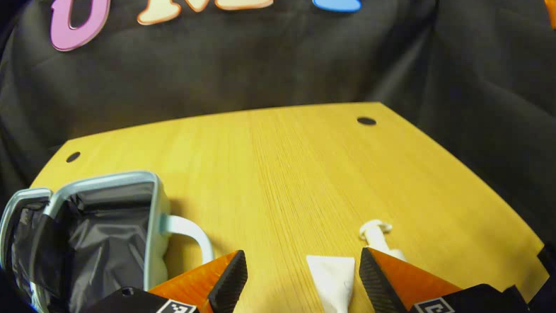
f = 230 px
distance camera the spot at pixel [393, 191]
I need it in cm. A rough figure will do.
Depth: 34 centimetres.
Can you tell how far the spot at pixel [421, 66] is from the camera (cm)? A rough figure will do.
Roughly 62 centimetres.
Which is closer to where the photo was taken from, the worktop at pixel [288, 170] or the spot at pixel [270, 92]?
The worktop at pixel [288, 170].
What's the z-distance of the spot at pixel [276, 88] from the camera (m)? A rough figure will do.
Looks like 0.64 metres.
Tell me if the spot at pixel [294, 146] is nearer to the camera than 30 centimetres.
no
